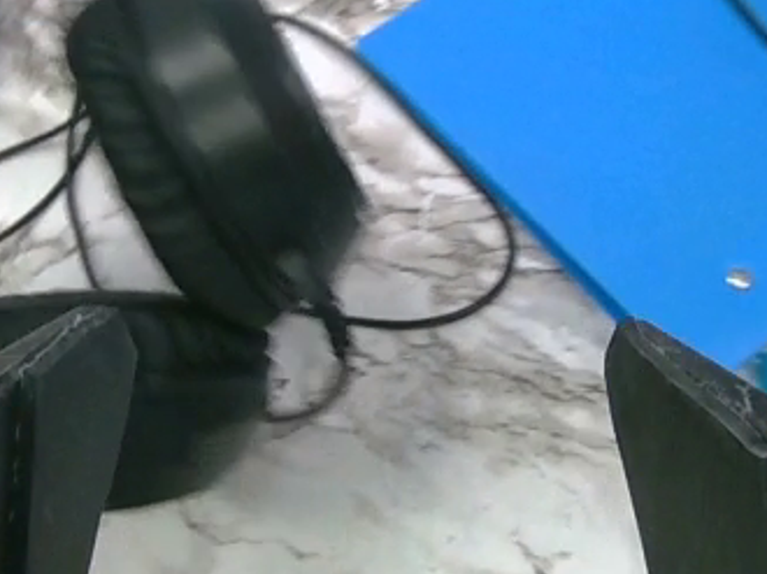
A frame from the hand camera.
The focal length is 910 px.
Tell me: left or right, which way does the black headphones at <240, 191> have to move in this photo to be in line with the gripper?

Right.

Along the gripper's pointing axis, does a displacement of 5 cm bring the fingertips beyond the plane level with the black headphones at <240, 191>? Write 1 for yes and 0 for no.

0

